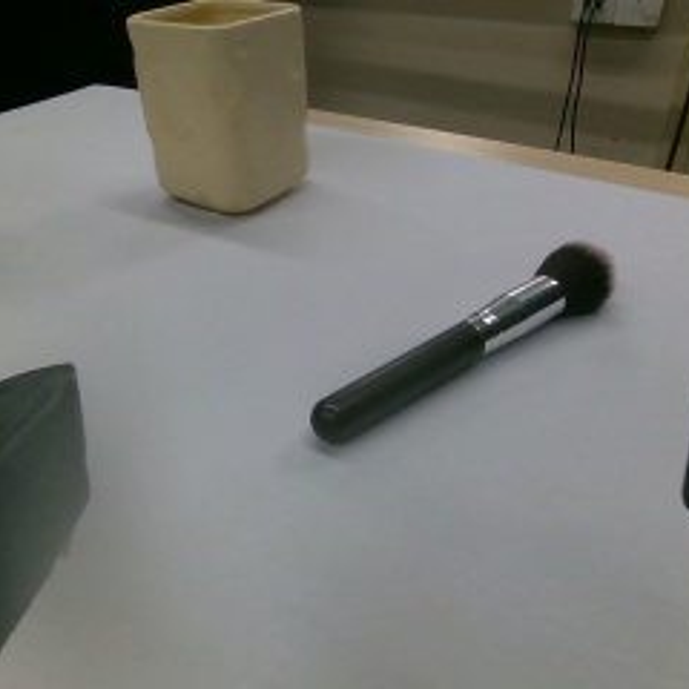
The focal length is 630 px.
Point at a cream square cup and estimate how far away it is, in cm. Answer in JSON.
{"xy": [219, 50], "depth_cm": 32.5}
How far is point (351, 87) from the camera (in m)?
1.672
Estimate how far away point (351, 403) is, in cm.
22.5
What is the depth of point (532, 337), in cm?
27.5
